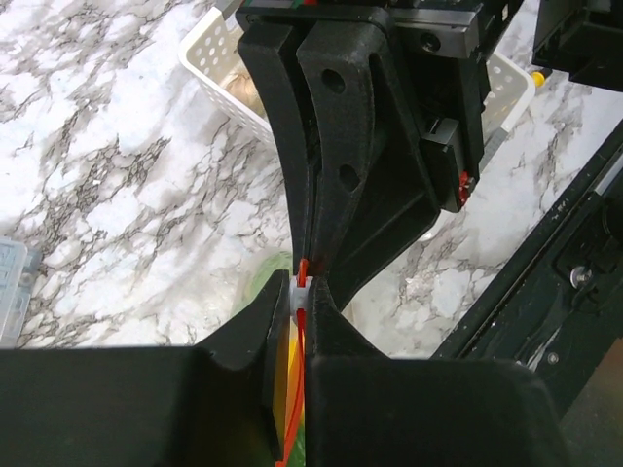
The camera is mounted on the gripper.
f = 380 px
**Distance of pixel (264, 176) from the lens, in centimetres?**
The depth is 42.6 cm.

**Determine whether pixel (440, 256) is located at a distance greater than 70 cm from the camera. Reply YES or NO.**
NO

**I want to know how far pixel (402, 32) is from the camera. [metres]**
It's roughly 0.102 m from the lens.

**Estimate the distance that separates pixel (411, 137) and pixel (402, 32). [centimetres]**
Somewhere around 3.4 cm.

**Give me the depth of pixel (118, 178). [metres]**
I'd estimate 0.413 m.

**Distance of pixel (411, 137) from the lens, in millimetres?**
Looks like 126 mm.

